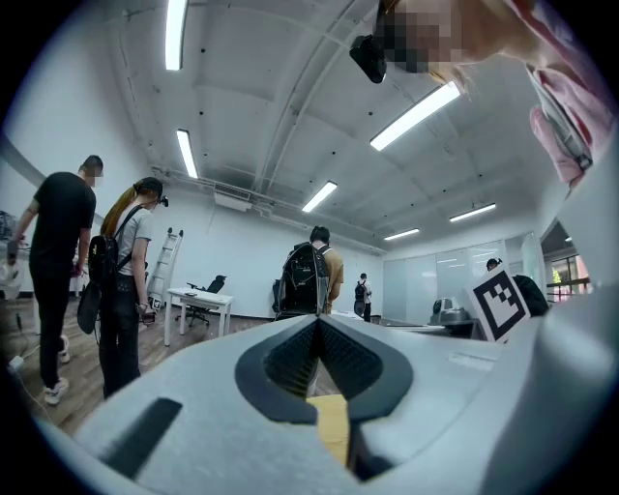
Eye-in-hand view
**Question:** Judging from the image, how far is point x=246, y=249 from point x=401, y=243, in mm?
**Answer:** approximately 5422 mm

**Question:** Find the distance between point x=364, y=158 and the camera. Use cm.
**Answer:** approximately 257.3 cm

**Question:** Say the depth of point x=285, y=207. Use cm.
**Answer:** approximately 405.1 cm

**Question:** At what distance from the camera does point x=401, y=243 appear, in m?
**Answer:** approximately 5.133 m

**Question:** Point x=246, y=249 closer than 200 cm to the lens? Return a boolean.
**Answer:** false

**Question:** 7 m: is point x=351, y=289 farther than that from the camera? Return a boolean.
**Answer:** false

